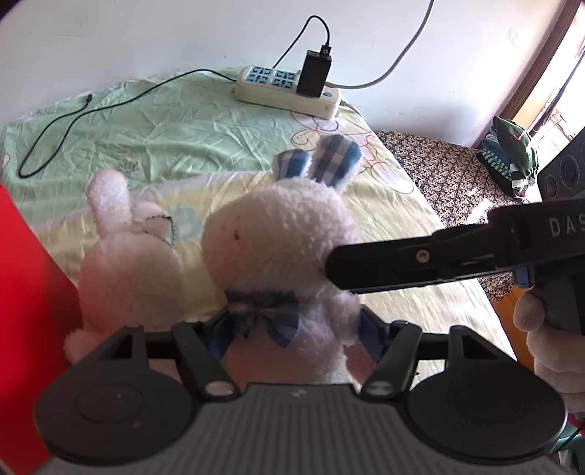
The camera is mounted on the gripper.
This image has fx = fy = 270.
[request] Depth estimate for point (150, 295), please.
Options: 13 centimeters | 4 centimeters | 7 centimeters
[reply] 13 centimeters
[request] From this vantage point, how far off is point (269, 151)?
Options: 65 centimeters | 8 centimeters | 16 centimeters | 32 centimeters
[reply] 32 centimeters
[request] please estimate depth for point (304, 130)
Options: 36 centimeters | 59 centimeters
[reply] 36 centimeters
